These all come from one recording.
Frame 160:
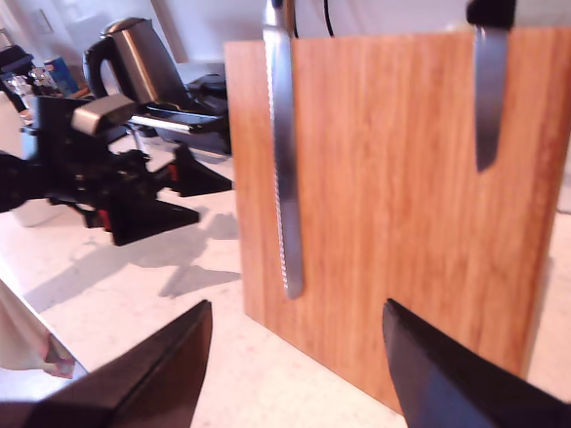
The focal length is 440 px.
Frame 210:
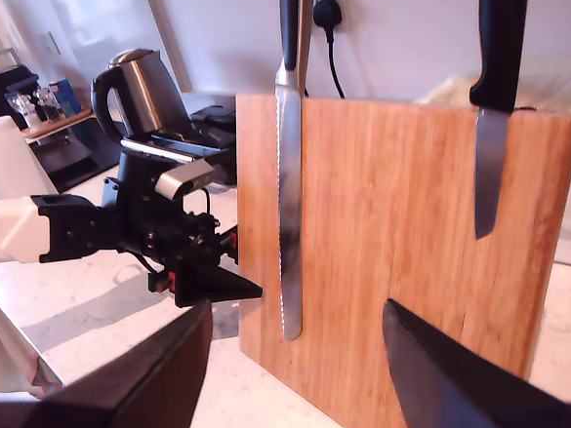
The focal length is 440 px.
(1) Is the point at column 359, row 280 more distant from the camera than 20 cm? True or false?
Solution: True.
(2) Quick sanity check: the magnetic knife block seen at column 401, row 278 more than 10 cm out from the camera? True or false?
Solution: True.
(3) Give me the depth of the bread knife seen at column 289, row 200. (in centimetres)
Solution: 37.2 cm.
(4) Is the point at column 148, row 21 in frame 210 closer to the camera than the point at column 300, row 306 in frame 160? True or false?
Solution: False.
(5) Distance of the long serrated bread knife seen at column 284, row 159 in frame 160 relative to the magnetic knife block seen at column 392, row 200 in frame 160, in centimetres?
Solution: 9.8 cm.
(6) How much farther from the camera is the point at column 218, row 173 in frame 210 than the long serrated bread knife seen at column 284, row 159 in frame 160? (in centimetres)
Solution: 50.5 cm.
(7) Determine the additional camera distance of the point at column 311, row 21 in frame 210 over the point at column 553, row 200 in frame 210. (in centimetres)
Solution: 9.2 cm.
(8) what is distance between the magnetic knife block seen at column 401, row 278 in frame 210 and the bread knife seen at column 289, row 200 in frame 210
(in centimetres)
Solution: 11.3 cm.
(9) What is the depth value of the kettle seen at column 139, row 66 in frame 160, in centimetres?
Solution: 100.6 cm.
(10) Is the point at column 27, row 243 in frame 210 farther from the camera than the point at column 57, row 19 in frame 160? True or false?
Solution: False.
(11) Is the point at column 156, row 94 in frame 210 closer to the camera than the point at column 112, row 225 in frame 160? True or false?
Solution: False.
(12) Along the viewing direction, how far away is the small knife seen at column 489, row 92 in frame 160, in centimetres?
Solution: 23.9 cm.
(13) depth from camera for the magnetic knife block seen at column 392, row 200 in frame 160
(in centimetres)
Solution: 30.6 cm.
